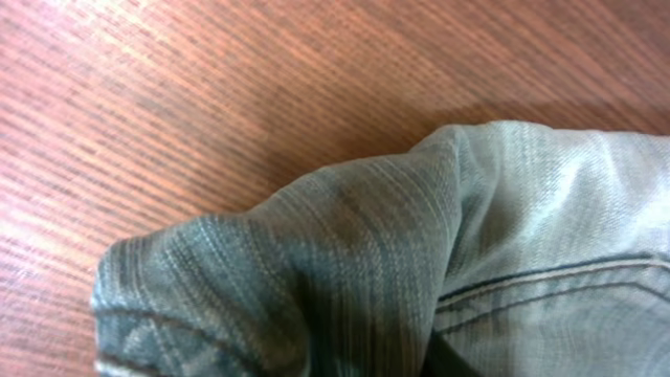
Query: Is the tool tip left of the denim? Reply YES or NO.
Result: YES.
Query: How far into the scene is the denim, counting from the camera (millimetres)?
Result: I'd estimate 107 mm.
